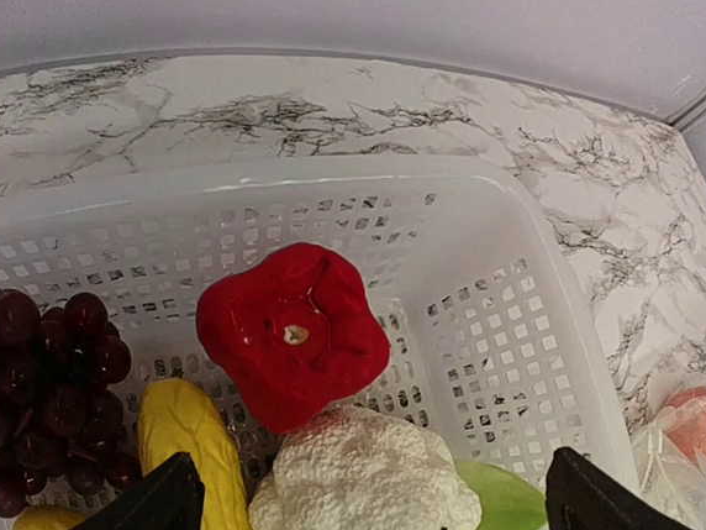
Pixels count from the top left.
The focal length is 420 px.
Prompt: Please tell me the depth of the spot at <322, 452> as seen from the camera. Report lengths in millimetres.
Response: about 159 millimetres

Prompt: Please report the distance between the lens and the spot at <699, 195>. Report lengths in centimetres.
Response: about 49.8 centimetres

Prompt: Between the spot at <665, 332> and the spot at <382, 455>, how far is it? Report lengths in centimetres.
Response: about 36.7 centimetres

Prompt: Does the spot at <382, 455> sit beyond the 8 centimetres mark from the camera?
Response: yes

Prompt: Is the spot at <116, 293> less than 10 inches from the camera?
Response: yes

